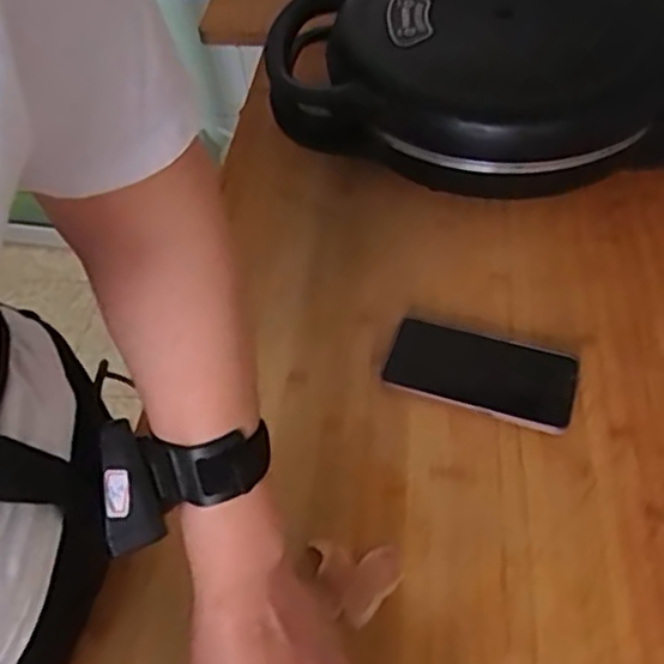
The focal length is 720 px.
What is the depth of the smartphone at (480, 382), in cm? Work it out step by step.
Opposite edges: (388, 350), (575, 397)
Physical span across the line of sight ≈ 16.7 cm
Span in pixels = sqrt((575 - 388)^2 + (397 - 350)^2) = 193 px
Depth = focal length * physical span / span in pixels = 720 * 16.7 / 193 = 62.3 cm
